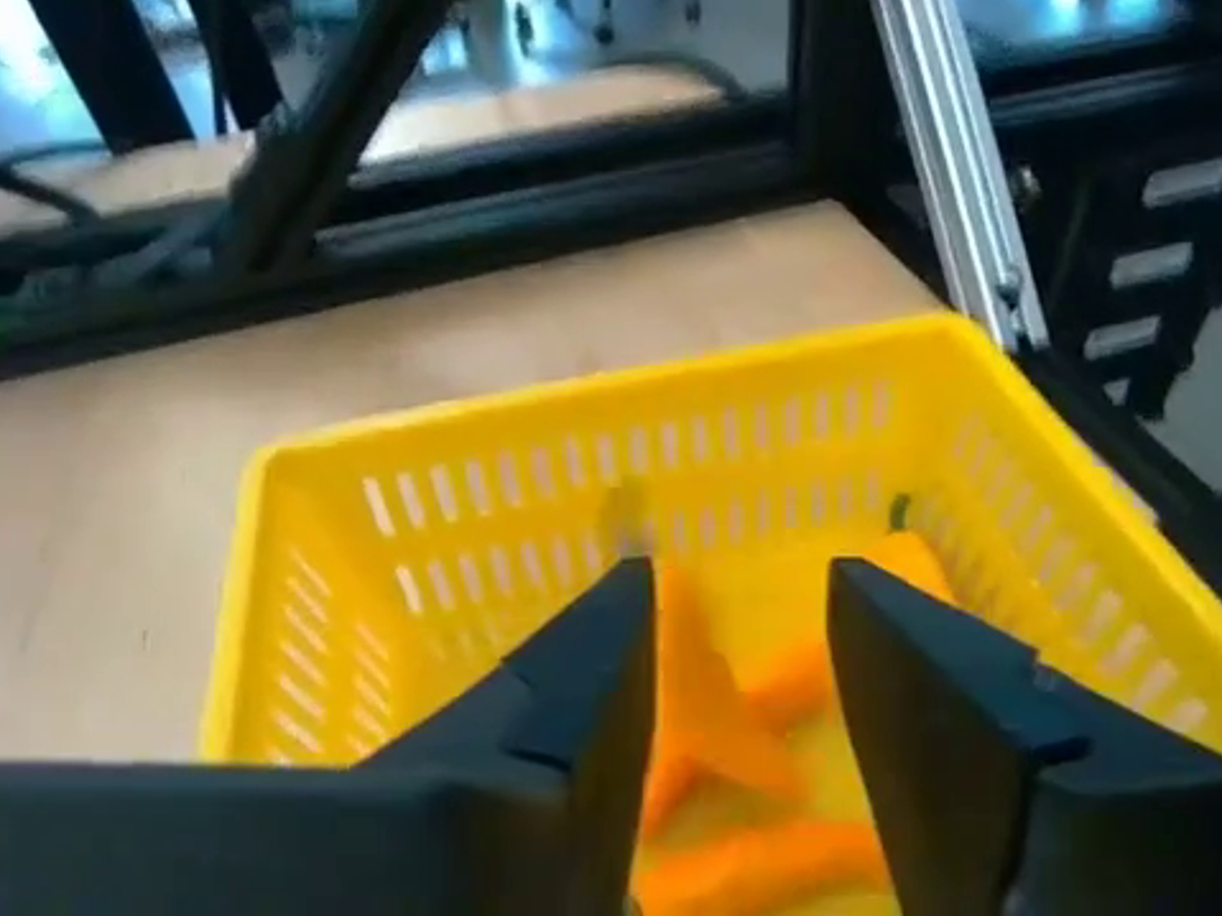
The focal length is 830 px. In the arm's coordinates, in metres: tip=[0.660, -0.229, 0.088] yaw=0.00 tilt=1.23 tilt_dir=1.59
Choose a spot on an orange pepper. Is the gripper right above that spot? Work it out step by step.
Orange pepper: at (769, 866)
Where the gripper would land: (748, 834)
Error right in the picture ~ 0.003 m
Error up in the picture ~ -0.006 m
Picture right, in the arm's axes = (cos(yaw), sin(yaw)) = (cos(0.00), sin(0.00)) = (1.000, 0.000)
Picture up, in the arm's axes = (-sin(yaw), cos(yaw)) = (0.000, 1.000)
Move = error right * picture right + error up * picture up = 0.003 * (1.000, 0.000) + (-0.006) * (0.000, 1.000) = (0.003, -0.006) m
New position = tip + move = (0.660, -0.229) + (0.003, -0.006) = (0.663, -0.235) m
Length of the move = sqrt(0.003**2 + (-0.006)**2) = 0.007 m
Lined up (within 0.02 m)? 0.007 < 0.02, so yes
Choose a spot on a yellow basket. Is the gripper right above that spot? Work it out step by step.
Yellow basket: at (417, 547)
Where the gripper would land: (748, 834)
Error right in the picture ~ -0.068 m
Error up in the picture ~ 0.056 m
Picture right, in the arm's axes = (cos(yaw), sin(yaw)) = (cos(0.00), sin(0.00)) = (1.000, 0.000)
Picture up, in the arm's axes = (-sin(yaw), cos(yaw)) = (0.000, 1.000)
Move = error right * picture right + error up * picture up = -0.068 * (1.000, 0.000) + 0.056 * (0.000, 1.000) = (-0.068, 0.056) m
New position = tip + move = (0.660, -0.229) + (-0.068, 0.056) = (0.592, -0.173) m
Length of the move = sqrt((-0.068)**2 + 0.056**2) = 0.088 m
Lined up (within 0.02 m)? 0.088 >= 0.02, so no
